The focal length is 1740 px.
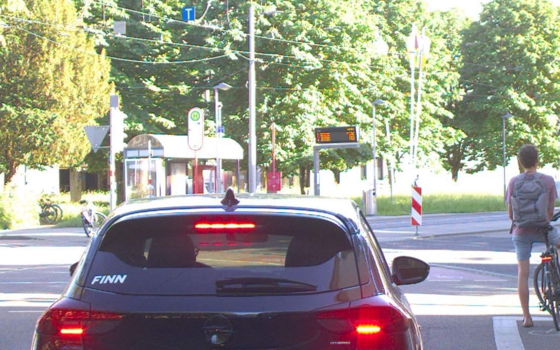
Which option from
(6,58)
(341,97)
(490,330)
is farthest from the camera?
(341,97)

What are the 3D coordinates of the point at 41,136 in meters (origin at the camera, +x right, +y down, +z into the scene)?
(-8.77, -1.42, 64.26)

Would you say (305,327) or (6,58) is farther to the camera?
(6,58)

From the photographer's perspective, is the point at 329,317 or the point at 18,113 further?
the point at 18,113

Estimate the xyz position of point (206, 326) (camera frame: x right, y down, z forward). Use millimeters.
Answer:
(-297, 606, 6991)

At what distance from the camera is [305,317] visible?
22.9 ft

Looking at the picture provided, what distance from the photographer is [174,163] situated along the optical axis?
59.2 meters

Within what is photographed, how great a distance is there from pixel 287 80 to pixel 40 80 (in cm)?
1504

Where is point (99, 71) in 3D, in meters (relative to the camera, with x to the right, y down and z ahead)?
(-6.61, -3.75, 63.85)

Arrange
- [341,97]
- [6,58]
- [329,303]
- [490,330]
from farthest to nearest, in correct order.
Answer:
[341,97] → [6,58] → [490,330] → [329,303]

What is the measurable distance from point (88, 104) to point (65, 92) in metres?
1.05

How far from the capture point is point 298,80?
75206mm

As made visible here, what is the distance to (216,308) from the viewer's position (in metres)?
7.00

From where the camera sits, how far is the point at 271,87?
6641 centimetres

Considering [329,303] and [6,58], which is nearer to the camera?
[329,303]

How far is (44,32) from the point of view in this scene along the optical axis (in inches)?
2530

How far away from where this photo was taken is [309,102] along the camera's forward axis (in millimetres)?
76060

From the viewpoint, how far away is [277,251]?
732 centimetres

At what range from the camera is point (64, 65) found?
62.7 meters

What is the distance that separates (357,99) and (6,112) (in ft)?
89.7

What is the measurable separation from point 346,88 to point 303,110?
13.3ft

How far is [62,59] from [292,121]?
15.8 m

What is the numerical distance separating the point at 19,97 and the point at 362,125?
18432mm
